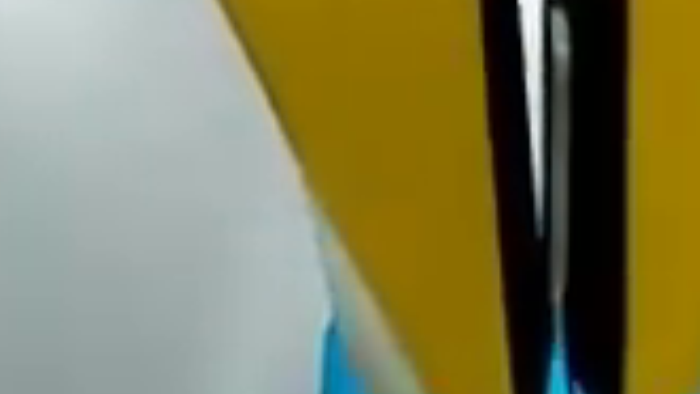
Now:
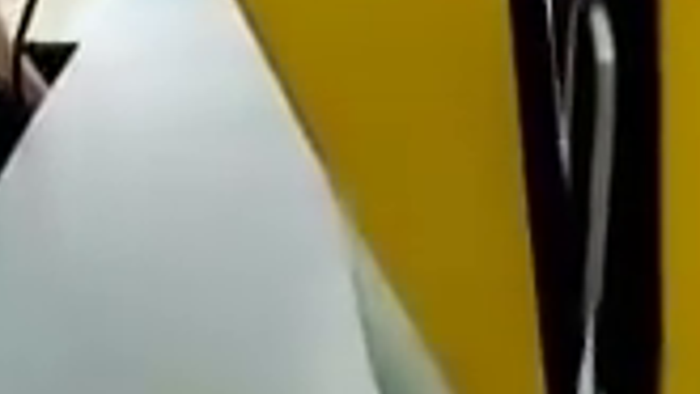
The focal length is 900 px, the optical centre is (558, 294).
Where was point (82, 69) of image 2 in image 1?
out of view
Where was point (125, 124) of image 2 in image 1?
out of view
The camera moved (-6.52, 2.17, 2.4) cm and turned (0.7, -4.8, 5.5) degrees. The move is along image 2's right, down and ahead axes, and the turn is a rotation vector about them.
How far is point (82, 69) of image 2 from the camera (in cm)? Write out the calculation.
In image 1: out of view, so can't triangulate
Depth ≈ 35.9 cm
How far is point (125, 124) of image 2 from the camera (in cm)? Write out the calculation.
In image 1: out of view, so can't triangulate
Depth ≈ 32.4 cm
